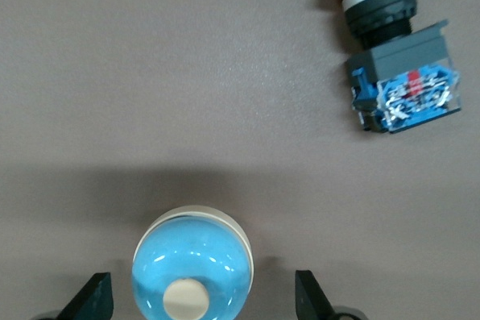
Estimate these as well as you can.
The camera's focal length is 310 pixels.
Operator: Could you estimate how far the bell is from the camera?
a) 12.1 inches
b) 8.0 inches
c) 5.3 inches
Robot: c) 5.3 inches
